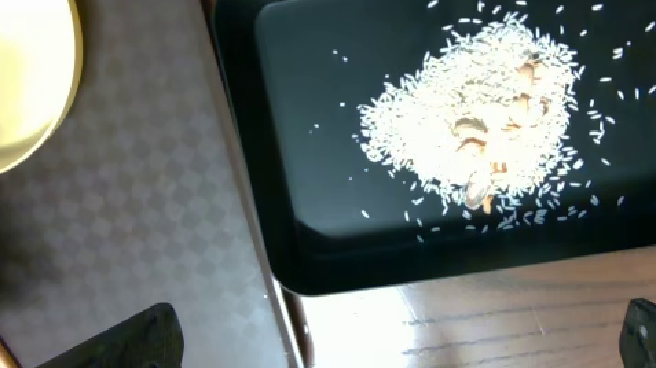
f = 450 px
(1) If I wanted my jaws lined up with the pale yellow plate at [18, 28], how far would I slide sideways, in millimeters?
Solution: left by 235 mm
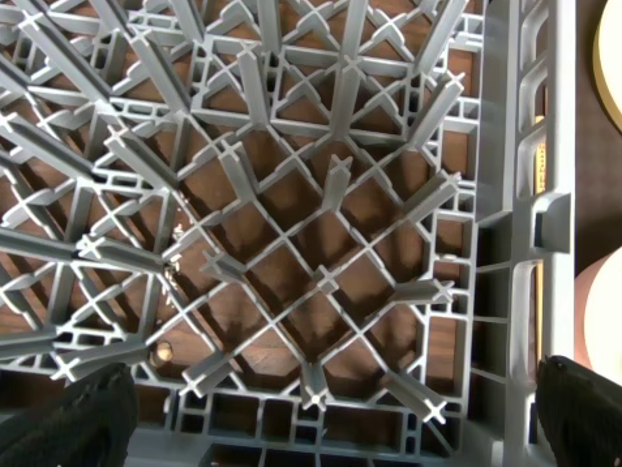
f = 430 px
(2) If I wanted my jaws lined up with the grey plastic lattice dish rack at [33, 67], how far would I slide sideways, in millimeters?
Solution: left by 198 mm
